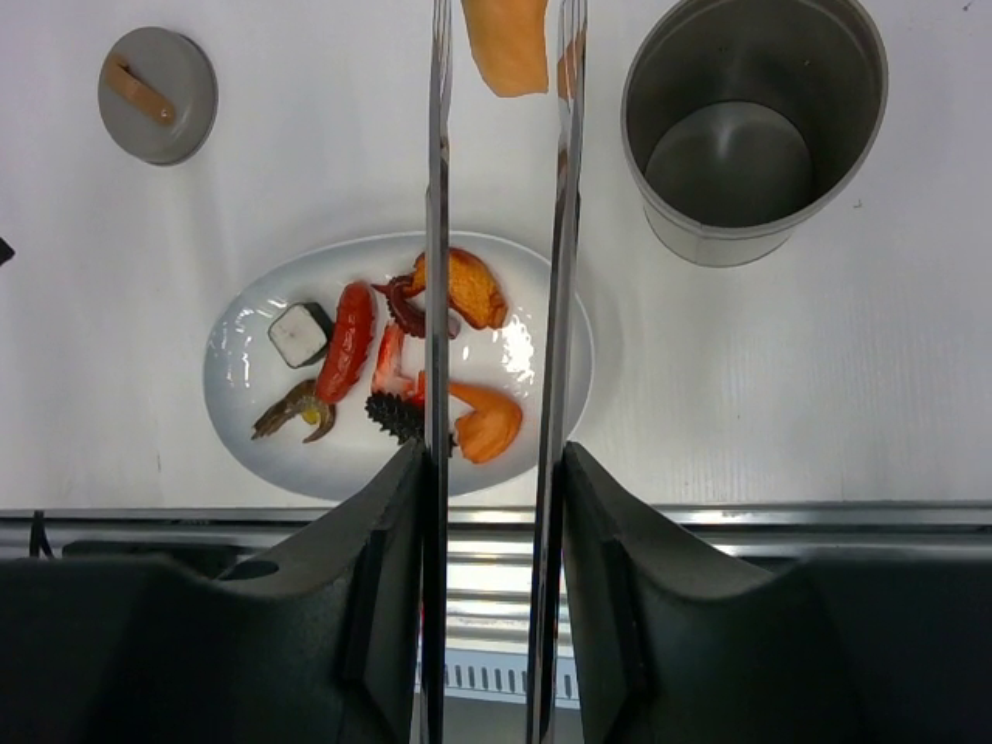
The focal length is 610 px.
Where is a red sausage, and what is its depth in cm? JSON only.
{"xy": [349, 347], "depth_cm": 45.0}
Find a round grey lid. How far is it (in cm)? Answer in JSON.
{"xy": [157, 92], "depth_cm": 48.9}
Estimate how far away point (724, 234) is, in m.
0.257
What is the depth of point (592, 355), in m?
0.392
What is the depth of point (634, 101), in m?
0.283
